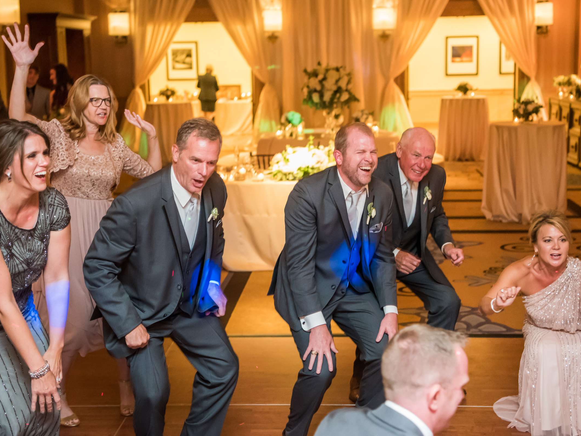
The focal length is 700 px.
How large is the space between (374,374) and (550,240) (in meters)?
0.94

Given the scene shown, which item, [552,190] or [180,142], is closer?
[180,142]

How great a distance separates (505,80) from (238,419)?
15.1 metres

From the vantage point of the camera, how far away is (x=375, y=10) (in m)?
10.4

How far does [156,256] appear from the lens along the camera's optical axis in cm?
262

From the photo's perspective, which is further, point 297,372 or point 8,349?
point 297,372

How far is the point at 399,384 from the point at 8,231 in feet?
4.62

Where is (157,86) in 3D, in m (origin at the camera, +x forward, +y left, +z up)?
(16.24, 3.09, 3.05)

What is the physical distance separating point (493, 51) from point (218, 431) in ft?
50.9

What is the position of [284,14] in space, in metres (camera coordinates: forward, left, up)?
(10.63, 0.09, 3.09)

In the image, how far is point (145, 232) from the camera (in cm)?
258

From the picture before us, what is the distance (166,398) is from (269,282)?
2.75m

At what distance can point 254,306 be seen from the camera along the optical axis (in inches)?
189

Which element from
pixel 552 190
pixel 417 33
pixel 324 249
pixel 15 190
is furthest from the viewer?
pixel 417 33

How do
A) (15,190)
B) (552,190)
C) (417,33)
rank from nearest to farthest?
(15,190)
(552,190)
(417,33)

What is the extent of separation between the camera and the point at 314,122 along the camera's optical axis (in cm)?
1070

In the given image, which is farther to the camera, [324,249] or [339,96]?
[339,96]

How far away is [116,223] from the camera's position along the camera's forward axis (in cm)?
253

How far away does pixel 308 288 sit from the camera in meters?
2.81

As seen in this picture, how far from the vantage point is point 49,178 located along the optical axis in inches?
128

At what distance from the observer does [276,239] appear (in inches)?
219

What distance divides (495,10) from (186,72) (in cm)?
777

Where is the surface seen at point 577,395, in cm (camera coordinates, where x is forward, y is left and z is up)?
(291, -120, -74)
